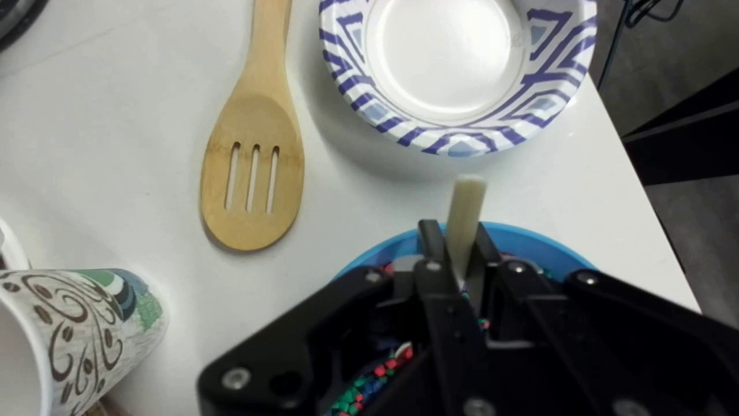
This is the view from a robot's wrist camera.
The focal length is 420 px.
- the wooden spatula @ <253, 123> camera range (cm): 25.4
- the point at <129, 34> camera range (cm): 26.1
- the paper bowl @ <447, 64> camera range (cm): 25.9
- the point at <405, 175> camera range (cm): 25.9
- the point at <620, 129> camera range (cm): 113.3
